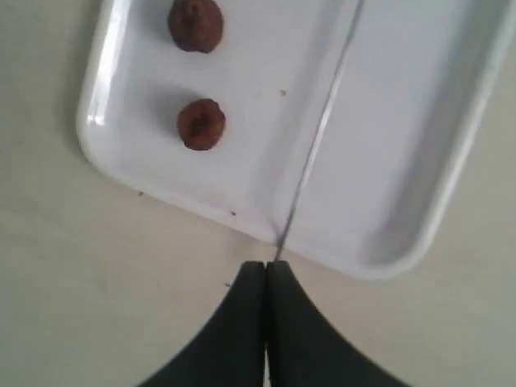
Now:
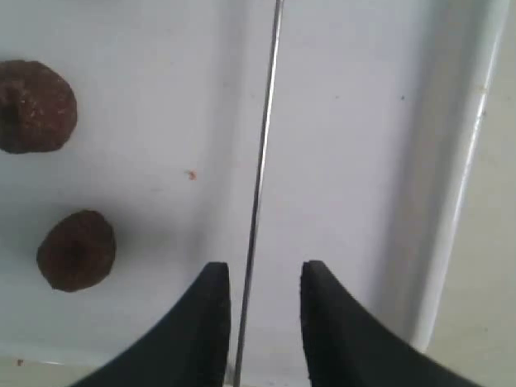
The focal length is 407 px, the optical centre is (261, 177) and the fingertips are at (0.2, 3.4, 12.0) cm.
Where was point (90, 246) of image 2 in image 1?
[212, 118]
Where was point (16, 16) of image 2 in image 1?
out of view
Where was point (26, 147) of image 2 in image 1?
[192, 45]
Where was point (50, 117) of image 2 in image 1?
[210, 30]
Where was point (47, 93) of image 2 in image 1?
[213, 14]
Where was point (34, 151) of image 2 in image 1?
[195, 50]
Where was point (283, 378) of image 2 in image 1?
[316, 250]
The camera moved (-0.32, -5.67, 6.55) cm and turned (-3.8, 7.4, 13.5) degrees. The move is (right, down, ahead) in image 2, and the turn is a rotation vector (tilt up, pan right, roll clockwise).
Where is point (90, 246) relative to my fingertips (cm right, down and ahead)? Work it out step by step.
In image 1: (212, 118)
Lens distortion: small
Without the rotation = (212, 118) rotated by (3.8, -7.4, -13.5) degrees = (141, 108)
Shift in y = 108 - 246 = -138 px
Pixels from centre = 108 - 177 = -69 px
Depth = (focal length * move down - pixels from centre * move ahead) / shift = (407 * (-5.67) - (-69) * 6.55) / (-138) = (-2307.69 - (-451.95)) / (-138) = -1855.74 / (-138) = 13.4 cm
Right of the camera = (x - centre x) * depth / focal length = (90 - 261) * 13.4 / 407 = -5.6 cm
Down from the camera = (y - centre y) * depth / focal length = (246 - 177) * 13.4 / 407 = 2.3 cm
Offset = (right, down, depth) - fingertips = (-5.6, 2.3, 13.4) - (0.2, 3.4, 12.0) = (-5.8, -1.1, 1.4) cm
Between the fingers? no
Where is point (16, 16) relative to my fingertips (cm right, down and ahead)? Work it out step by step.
In image 1: out of view, so can't triangulate
Depth by eye ≈ 13.4 cm
Right of the camera = (x - centre x) * depth / focal length = (16 - 261) * 13.4 / 407 = -8.1 cm
Down from the camera = (y - centre y) * depth / focal length = (16 - 177) * 13.4 / 407 = -5.3 cm
Offset = (right, down, depth) - fingertips = (-8.1, -5.3, 13.4) - (0.2, 3.4, 12.0) = (-8.3, -8.7, 1.4) cm
Between the fingers? no
